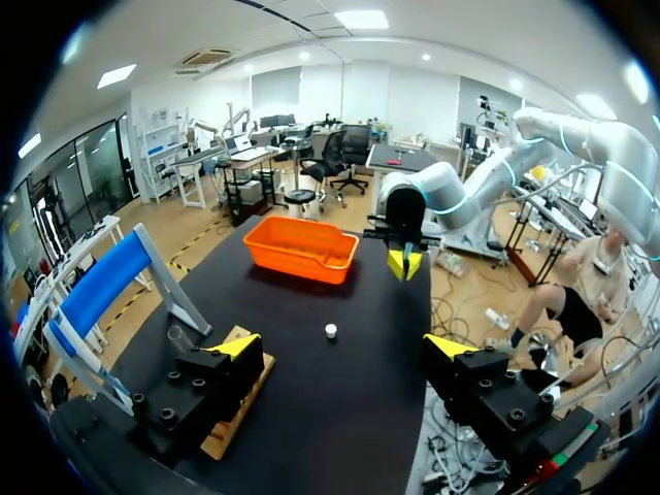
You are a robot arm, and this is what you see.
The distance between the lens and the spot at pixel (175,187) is 3.37 m.
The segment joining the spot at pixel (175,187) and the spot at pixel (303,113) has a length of 3.47 m.
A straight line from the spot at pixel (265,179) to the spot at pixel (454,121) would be 4.22 m long.
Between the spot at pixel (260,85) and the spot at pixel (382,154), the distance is 5.02 m.
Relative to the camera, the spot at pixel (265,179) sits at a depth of 2.61 m.
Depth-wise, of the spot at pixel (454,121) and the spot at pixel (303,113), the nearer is the spot at pixel (454,121).
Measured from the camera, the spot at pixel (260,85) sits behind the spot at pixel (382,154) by 2.28 m.
